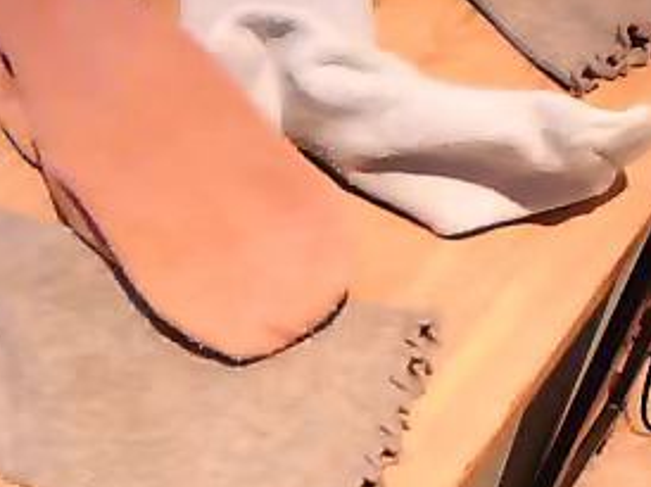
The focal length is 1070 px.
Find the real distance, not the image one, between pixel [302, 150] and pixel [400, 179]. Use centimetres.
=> 3.4 cm
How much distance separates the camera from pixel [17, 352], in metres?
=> 0.296 m
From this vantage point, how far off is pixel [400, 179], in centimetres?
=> 33.4 cm
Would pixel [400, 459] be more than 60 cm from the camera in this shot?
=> No
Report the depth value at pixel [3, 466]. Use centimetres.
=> 27.6 cm
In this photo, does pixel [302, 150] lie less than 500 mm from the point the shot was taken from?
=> Yes
